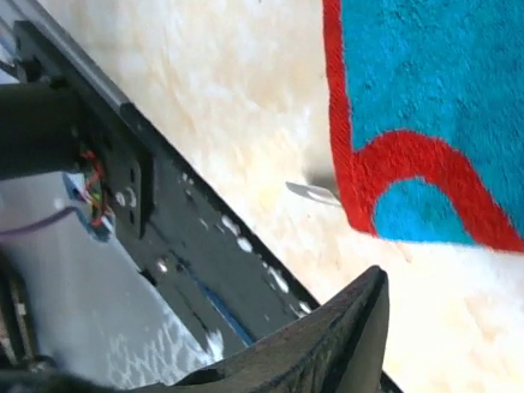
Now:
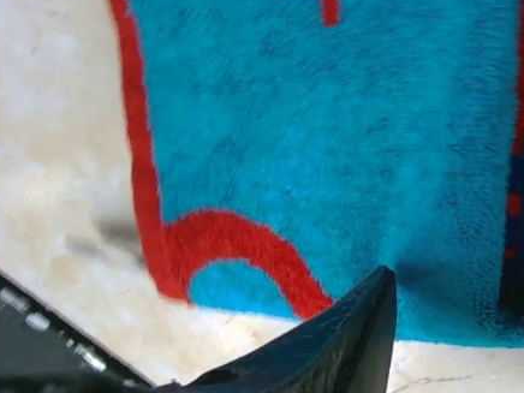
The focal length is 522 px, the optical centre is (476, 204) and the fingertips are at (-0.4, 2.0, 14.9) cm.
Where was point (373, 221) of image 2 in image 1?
out of view
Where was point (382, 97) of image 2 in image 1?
out of view
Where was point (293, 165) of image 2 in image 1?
[465, 70]
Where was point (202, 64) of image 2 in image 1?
out of view
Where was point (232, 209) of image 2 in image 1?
[410, 127]
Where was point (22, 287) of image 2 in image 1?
[236, 214]
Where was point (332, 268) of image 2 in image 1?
[501, 174]
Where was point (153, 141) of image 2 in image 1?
[346, 74]
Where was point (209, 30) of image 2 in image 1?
out of view
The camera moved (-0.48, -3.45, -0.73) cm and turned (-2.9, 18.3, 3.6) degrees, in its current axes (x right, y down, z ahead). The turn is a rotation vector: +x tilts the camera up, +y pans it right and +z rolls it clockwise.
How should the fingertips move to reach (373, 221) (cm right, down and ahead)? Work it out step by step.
Match in image 1: out of view, so can't triangulate
Depth by eye ≈ 14.7 cm
Right of the camera = (x - centre x) × depth / focal length = (373 - 476) × 14.7 / 522 = -2.9 cm
Down from the camera = (y - centre y) × depth / focal length = (221 - 204) × 14.7 / 522 = 0.5 cm
From the fingertips = (right, down, depth) - fingertips = (-2.9, 0.5, 14.7) - (-0.4, 2.0, 14.9) = (-2.5, -1.5, -0.2) cm
Between the fingers? maybe
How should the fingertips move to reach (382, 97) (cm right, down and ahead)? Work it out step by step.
Match in image 1: out of view, so can't triangulate
Depth by eye ≈ 13.5 cm
Right of the camera = (x - centre x) × depth / focal length = (382 - 476) × 13.5 / 522 = -2.4 cm
Down from the camera = (y - centre y) × depth / focal length = (97 - 204) × 13.5 / 522 = -2.8 cm
From the fingertips = (right, down, depth) - fingertips = (-2.4, -2.8, 13.5) - (-0.4, 2.0, 14.9) = (-2.0, -4.8, -1.4) cm
Between the fingers? no
